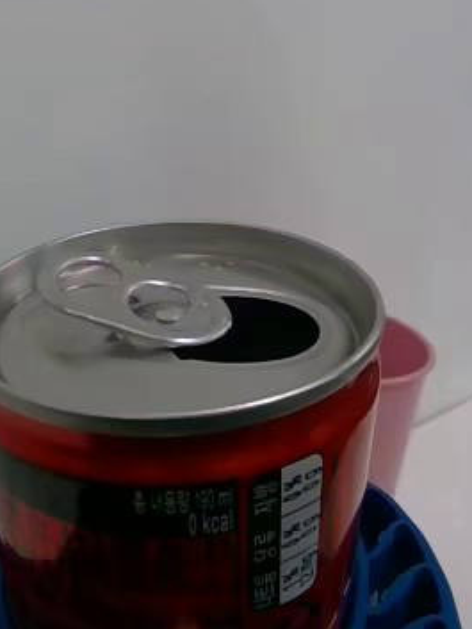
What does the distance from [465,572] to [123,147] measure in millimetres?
463

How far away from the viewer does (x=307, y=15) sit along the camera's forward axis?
1.625ft

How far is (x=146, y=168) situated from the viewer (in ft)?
1.445

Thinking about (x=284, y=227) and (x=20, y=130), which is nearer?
(x=20, y=130)

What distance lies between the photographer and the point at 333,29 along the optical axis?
52.1 cm

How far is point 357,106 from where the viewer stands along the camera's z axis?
57.2 cm

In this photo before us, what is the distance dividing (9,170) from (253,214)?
8.19 inches

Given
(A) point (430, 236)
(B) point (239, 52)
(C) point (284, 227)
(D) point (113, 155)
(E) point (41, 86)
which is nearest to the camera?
(E) point (41, 86)

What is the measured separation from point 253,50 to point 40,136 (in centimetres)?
17.3

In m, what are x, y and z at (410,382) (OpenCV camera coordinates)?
(0.107, 0.041, 0.442)

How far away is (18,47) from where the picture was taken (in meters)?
0.353

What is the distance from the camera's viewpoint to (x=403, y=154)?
644 millimetres

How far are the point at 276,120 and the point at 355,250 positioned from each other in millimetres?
176

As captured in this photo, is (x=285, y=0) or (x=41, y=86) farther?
(x=285, y=0)

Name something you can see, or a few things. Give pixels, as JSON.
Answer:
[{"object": "can", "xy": [170, 474]}]

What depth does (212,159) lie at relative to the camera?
47.9cm

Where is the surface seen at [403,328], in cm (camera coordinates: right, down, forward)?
(12.2, 1.0, 52.2)

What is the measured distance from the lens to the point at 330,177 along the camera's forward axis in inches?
22.86
